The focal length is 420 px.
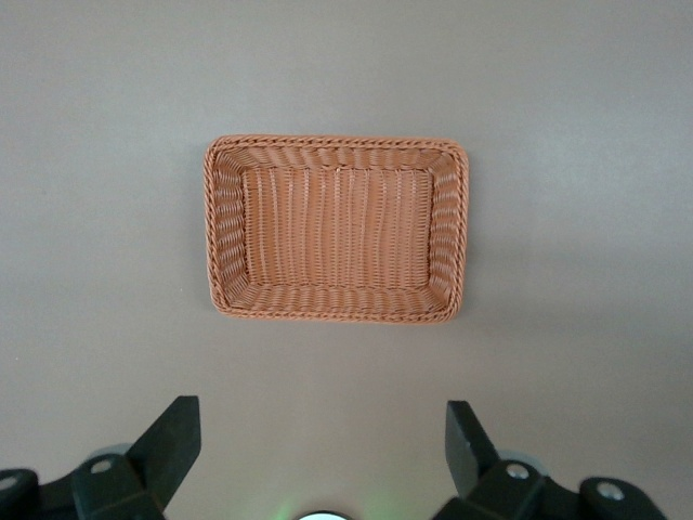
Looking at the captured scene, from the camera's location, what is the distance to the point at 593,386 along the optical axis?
65.1cm

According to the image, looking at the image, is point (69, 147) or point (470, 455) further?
point (69, 147)

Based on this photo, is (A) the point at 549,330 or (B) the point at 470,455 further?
(A) the point at 549,330

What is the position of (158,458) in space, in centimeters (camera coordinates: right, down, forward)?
(-5.5, 5.6, 12.0)

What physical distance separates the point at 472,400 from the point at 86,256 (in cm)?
64.3

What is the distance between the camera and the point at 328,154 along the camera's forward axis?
0.564 meters

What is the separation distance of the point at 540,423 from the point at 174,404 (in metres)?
0.668

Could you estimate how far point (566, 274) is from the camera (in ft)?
2.040

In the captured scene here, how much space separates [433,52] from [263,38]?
0.237 m

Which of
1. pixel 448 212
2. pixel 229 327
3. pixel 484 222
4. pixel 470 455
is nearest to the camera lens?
pixel 470 455

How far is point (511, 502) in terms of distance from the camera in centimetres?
9.5

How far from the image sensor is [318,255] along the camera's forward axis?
2.051 ft

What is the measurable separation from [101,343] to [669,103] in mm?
916

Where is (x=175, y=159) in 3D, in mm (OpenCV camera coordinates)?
(-255, -154, 613)

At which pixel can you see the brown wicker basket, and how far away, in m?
(336, 142), 0.541 m

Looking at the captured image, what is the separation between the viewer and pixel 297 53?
22.92 inches

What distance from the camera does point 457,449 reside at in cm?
13.4

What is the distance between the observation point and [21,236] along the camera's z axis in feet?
2.103
